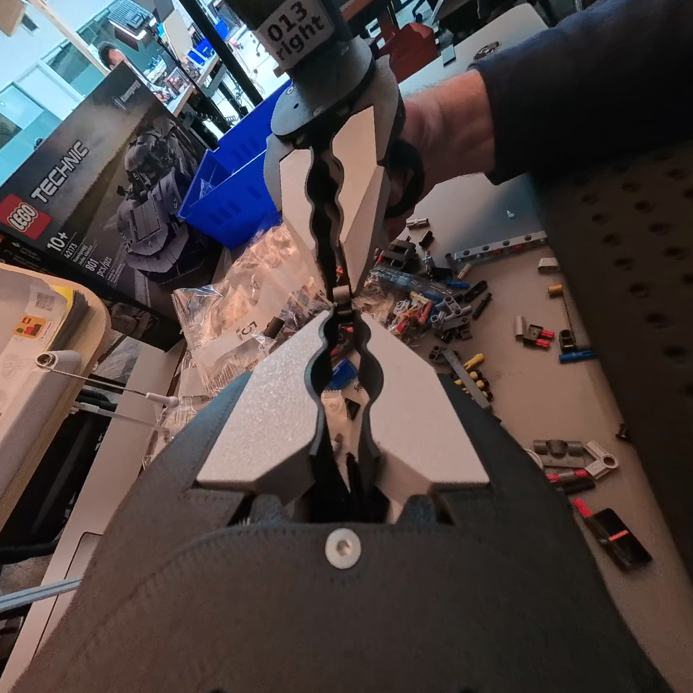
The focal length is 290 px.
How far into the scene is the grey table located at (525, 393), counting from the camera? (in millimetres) Approximately 203 mm.
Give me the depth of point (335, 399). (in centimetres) Approximately 27.4 cm.
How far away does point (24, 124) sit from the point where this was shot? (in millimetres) It's 4202 mm away.
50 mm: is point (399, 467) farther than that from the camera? Yes
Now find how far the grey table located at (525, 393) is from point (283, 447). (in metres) They're about 0.193 m apart.
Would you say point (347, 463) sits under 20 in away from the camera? Yes
